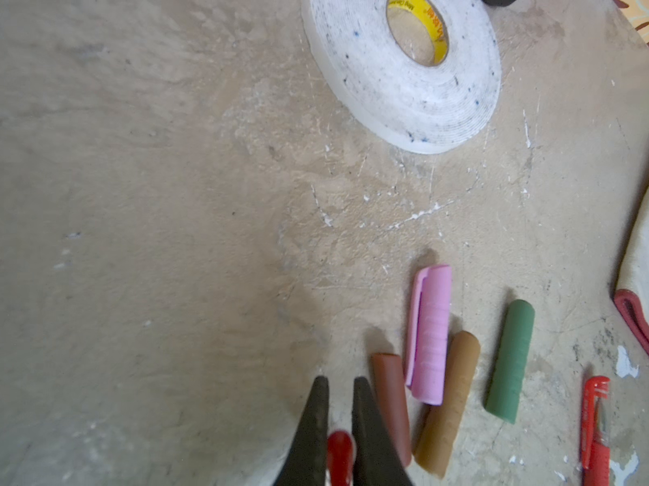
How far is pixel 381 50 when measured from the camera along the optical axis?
0.128 metres

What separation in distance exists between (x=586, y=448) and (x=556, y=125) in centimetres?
19.8

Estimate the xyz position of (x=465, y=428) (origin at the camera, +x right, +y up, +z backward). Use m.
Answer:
(0.069, -0.085, -0.130)

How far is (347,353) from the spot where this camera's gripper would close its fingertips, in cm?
2.2

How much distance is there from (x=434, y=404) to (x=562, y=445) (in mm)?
111

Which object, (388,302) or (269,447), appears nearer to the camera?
(269,447)

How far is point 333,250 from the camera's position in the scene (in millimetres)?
118

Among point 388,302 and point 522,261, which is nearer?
point 388,302

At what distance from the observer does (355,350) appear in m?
0.116

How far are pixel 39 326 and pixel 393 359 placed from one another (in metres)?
0.116

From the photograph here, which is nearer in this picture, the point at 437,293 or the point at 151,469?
the point at 151,469

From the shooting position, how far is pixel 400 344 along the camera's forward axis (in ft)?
0.404

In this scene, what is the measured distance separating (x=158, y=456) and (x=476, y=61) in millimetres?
222

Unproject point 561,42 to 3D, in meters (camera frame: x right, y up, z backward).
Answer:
(0.191, 0.151, -0.206)

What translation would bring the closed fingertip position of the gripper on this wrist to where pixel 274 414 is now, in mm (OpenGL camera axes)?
(-23, -9, -8)

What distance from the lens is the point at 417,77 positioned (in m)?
0.134

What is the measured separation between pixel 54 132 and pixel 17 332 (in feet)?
0.187

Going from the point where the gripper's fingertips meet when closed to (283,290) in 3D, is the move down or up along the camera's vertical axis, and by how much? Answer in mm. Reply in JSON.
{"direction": "up", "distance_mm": 32}

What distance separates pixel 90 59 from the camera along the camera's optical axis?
97 millimetres

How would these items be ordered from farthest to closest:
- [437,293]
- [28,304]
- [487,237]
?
[487,237] → [437,293] → [28,304]

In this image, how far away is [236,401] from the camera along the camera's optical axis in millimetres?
99

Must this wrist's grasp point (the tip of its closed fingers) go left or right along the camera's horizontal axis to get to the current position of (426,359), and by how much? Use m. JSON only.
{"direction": "right", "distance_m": 0.040}

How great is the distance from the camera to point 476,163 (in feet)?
0.509

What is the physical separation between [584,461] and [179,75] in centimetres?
27.9

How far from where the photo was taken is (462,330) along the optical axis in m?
0.137

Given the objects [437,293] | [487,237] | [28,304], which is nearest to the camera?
[28,304]

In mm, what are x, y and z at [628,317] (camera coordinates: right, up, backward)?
(221, -51, -185)
